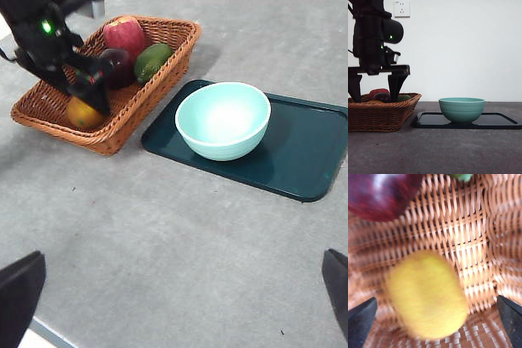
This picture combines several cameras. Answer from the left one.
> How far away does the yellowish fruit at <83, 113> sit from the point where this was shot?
54.1 centimeters
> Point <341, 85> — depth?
54.4 centimeters
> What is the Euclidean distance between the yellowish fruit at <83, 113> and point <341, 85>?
37.4 centimeters
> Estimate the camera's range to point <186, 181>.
48.8 centimeters
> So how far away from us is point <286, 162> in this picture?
47.0 centimeters
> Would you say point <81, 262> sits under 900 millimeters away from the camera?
Yes
